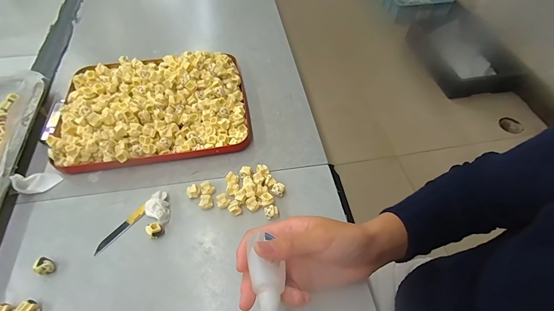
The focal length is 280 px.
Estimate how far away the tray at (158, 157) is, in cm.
39.4
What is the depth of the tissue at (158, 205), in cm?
32.5
